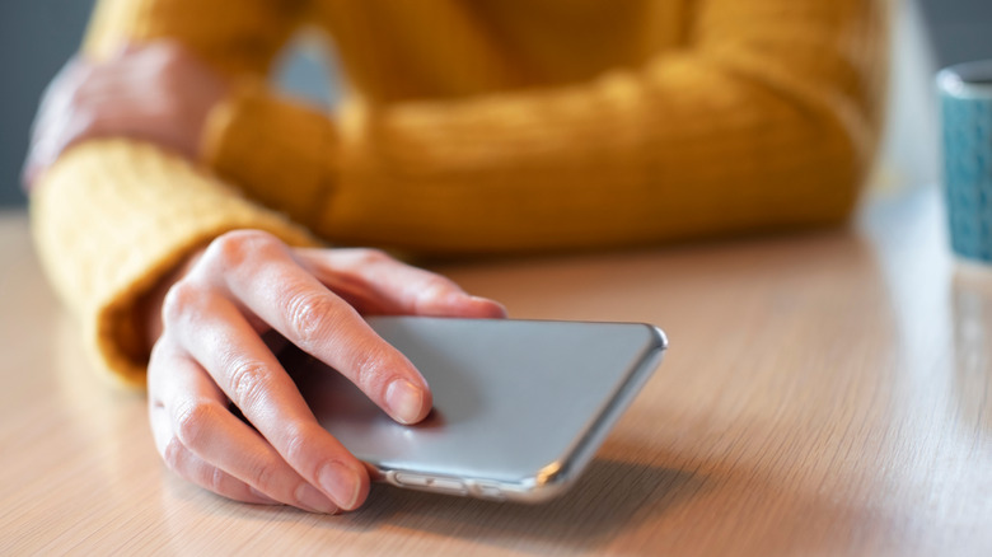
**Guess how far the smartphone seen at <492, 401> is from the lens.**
48.0 cm

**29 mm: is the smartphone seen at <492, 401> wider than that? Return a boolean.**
True

